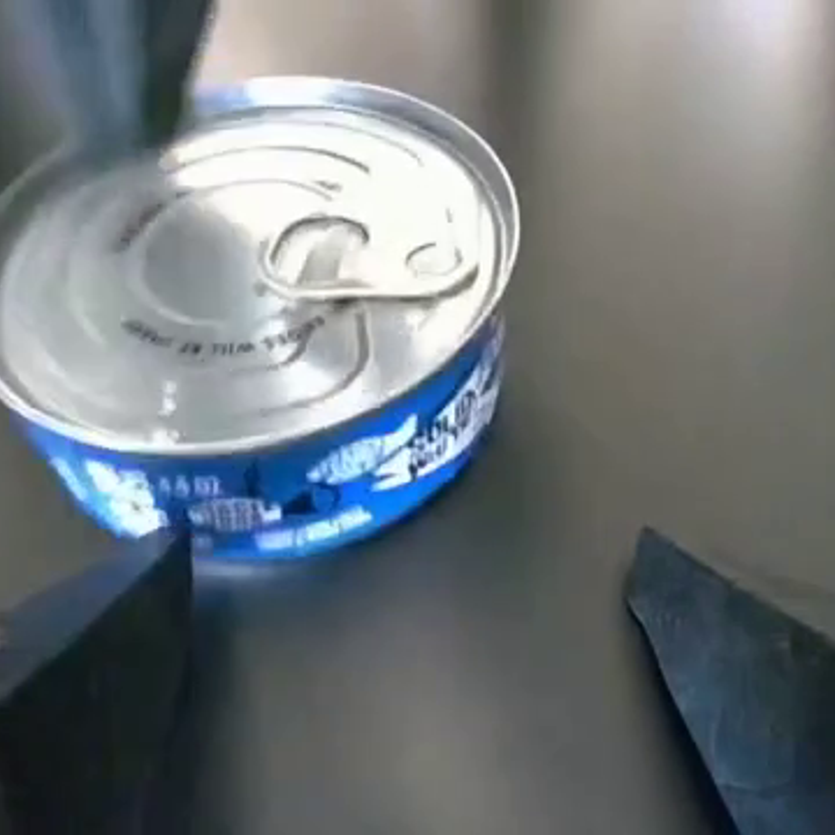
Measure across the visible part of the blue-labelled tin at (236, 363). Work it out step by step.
True size ≈ 7.8 cm
Edge pixels: (236, 86), (236, 560)
Size in pixels = 560 − 86 = 474 px
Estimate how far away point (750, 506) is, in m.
0.116
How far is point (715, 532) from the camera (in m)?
0.114
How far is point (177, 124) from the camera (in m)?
0.123
